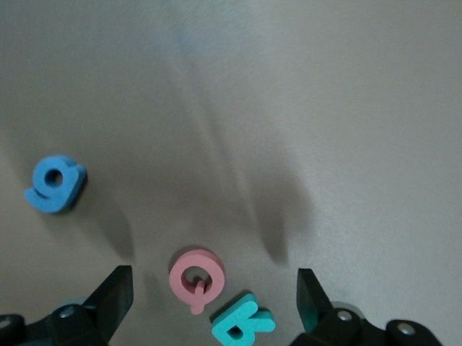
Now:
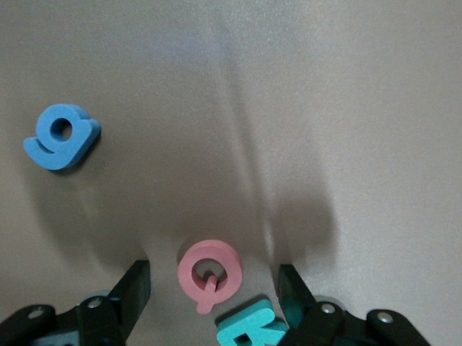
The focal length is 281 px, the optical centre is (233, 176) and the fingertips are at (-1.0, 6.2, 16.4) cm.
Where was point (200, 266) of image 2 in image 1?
[188, 273]
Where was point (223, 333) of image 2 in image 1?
[217, 327]
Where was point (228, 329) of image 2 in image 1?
[221, 324]
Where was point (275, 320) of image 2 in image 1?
[259, 310]
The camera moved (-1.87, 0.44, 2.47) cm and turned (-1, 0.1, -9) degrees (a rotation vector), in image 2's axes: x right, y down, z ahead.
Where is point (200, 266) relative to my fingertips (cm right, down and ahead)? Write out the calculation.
Match in image 1: (188, 273)
Lens distortion: small
With the camera's turn undone = (188, 273) rotated by (1, -0.1, 9) degrees = (174, 259)
Shift in x = 174 - 200 = -26 px
Pixels from centre = 174 - 233 = -59 px
Depth = (focal length * move right - pixels from centre * move ahead) / shift = (281 * (-1.87) - (-59) * 2.47) / (-26) = (-525.47 - (-145.73)) / (-26) = -379.74 / (-26) = 14.6 cm
Right of the camera = (x - centre x) * depth / focal length = (200 - 233) * 14.6 / 281 = -1.7 cm
Down from the camera = (y - centre y) * depth / focal length = (266 - 176) * 14.6 / 281 = 4.7 cm
From the fingertips = (right, down, depth) - fingertips = (-1.7, 4.7, 14.6) - (-1.0, 6.2, 16.4) = (-0.7, -1.5, -1.8) cm
Would the fingertips close on that exact spot? maybe
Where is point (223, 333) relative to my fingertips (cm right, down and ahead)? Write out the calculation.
Match in image 1: (217, 327)
Lens distortion: small
With the camera's turn undone = (217, 327) rotated by (1, -0.1, 9) degrees = (194, 316)
Shift in x = 194 - 223 = -29 px
Pixels from centre = 194 - 233 = -39 px
Depth = (focal length * move right - pixels from centre * move ahead) / shift = (281 * (-1.87) - (-39) * 2.47) / (-29) = (-525.47 - (-96.33)) / (-29) = -429.14 / (-29) = 14.8 cm
Right of the camera = (x - centre x) * depth / focal length = (223 - 233) * 14.8 / 281 = -0.5 cm
Down from the camera = (y - centre y) * depth / focal length = (333 - 176) * 14.8 / 281 = 8.3 cm
From the fingertips = (right, down, depth) - fingertips = (-0.5, 8.3, 14.8) - (-1.0, 6.2, 16.4) = (0.5, 2.1, -1.6) cm
Would the fingertips close on that exact spot? no
